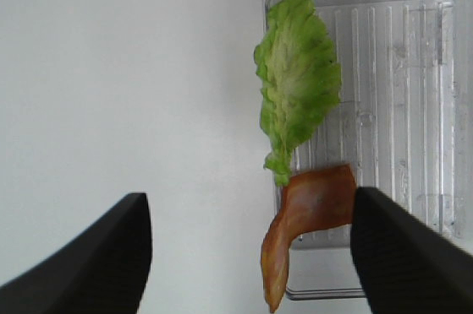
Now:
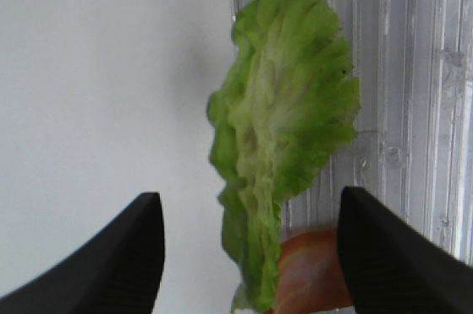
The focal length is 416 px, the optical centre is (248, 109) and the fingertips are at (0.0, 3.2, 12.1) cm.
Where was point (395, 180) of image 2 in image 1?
[367, 135]
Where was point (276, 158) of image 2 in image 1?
[288, 112]
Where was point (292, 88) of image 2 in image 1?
[298, 66]
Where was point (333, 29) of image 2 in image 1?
[323, 34]
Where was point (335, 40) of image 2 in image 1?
[324, 41]
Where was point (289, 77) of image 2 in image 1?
[296, 59]
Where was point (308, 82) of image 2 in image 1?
[307, 65]
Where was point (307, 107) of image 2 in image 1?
[307, 82]
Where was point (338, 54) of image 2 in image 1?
[327, 48]
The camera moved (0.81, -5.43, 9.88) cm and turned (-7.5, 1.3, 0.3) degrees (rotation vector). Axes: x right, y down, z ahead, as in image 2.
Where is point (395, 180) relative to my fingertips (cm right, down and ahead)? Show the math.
Match in image 1: (367, 135)
Lens distortion: small
Without the rotation = (367, 135) rotated by (7.5, -1.3, -0.3) degrees = (357, 80)
Parallax in y = 80 - 180 = -100 px
Pixels from centre = 80 - 109 = -29 px
Depth = (focal length × move down - pixels from centre × move ahead) / parallax = (416 × (-5.43) - (-29) × 9.88) / (-100) = (-2258.88 - (-286.52)) / (-100) = -1972.36 / (-100) = 19.7 cm
Right of the camera = (x - centre x) × depth / focal length = (395 - 248) × 19.7 / 416 = 7.0 cm
Down from the camera = (y - centre y) × depth / focal length = (180 - 109) × 19.7 / 416 = 3.4 cm
Offset = (right, down, depth) - fingertips = (7.0, 3.4, 19.7) - (0.0, 3.2, 12.1) = (7.0, 0.2, 7.6) cm
Between the fingers? no
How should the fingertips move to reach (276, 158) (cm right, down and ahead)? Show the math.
Match in image 1: (288, 112)
Lens distortion: small
Without the rotation = (288, 112) rotated by (7.5, -1.3, -0.3) degrees = (279, 57)
Parallax in y = 57 - 158 = -101 px
Pixels from centre = 57 - 109 = -52 px
Depth = (focal length × move down - pixels from centre × move ahead) / parallax = (416 × (-5.43) - (-52) × 9.88) / (-101) = (-2258.88 - (-513.76)) / (-101) = -1745.12 / (-101) = 17.3 cm
Right of the camera = (x - centre x) × depth / focal length = (276 - 248) × 17.3 / 416 = 1.2 cm
Down from the camera = (y - centre y) × depth / focal length = (158 - 109) × 17.3 / 416 = 2.0 cm
Offset = (right, down, depth) - fingertips = (1.2, 2.0, 17.3) - (0.0, 3.2, 12.1) = (1.2, -1.2, 5.2) cm
Between the fingers? no
